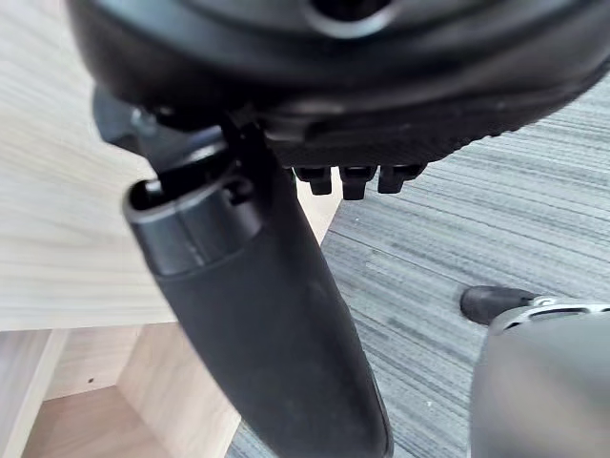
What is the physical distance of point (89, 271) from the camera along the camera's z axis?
26.3cm

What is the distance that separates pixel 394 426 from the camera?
1.812ft

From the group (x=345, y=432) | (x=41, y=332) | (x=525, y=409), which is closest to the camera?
(x=345, y=432)

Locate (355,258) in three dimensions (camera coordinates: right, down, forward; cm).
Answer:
(9.8, 5.7, 64.8)

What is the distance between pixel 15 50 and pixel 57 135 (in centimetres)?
5.6

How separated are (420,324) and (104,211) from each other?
0.54m

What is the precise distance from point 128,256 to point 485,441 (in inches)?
12.48

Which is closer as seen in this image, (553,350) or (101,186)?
(553,350)

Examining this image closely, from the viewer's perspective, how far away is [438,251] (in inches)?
22.78

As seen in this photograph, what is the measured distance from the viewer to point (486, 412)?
152 mm

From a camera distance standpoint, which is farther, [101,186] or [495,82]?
[101,186]

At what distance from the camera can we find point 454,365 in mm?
531

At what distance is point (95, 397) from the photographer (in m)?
0.72

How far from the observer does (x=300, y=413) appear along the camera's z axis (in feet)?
0.20

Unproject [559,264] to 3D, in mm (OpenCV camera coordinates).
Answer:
(424, 55, 494)

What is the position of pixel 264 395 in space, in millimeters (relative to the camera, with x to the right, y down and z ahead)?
(-10, 34, 60)

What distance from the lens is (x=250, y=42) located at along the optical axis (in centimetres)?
3.8

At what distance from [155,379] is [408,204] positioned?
75.2 cm

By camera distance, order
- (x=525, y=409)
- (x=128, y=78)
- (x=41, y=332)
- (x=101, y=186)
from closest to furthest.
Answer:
(x=128, y=78), (x=525, y=409), (x=101, y=186), (x=41, y=332)

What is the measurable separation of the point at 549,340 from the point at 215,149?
0.665 ft

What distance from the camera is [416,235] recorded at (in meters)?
0.60

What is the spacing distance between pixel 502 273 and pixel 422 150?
565 millimetres
